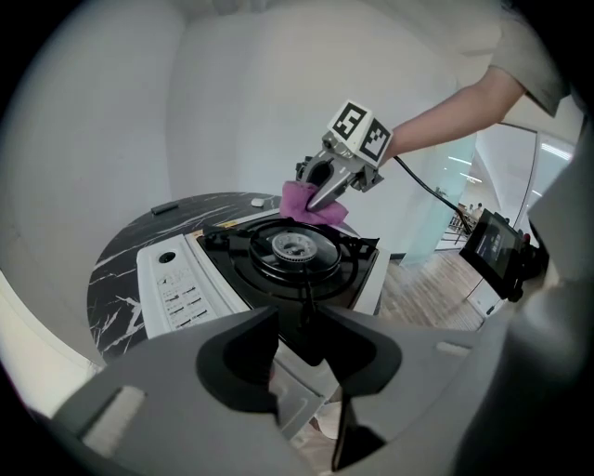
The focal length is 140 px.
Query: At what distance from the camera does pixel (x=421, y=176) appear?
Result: approximately 111.4 cm
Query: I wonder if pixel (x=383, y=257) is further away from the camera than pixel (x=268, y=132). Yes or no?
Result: no
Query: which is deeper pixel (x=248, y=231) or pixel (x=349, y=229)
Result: pixel (x=349, y=229)
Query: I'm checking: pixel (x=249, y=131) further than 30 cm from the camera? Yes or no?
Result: yes
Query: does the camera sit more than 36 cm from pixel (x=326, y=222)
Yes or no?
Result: no
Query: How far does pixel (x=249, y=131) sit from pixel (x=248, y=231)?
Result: approximately 90.5 cm
